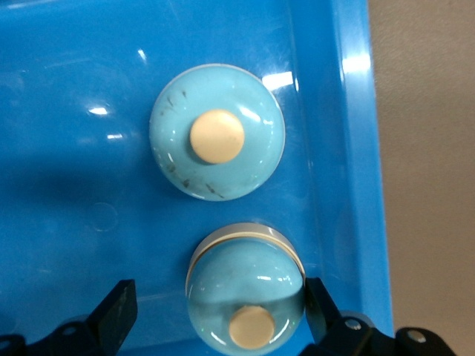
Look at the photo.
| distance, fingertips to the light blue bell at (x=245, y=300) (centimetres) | 4.1 |
